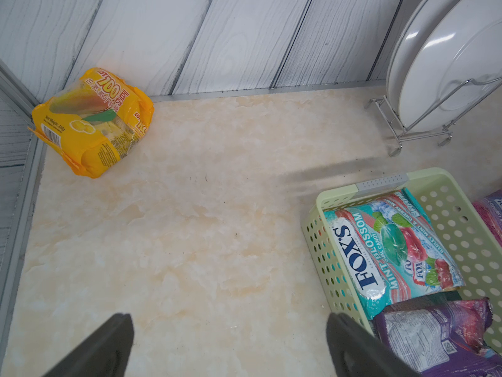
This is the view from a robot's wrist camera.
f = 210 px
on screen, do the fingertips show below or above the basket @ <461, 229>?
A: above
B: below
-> B
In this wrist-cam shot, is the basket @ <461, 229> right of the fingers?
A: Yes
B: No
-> A
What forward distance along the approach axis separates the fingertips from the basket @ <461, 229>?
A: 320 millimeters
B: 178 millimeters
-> B
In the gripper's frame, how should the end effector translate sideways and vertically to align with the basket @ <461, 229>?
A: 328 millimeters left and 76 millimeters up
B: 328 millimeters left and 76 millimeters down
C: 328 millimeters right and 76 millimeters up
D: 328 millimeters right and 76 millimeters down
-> D
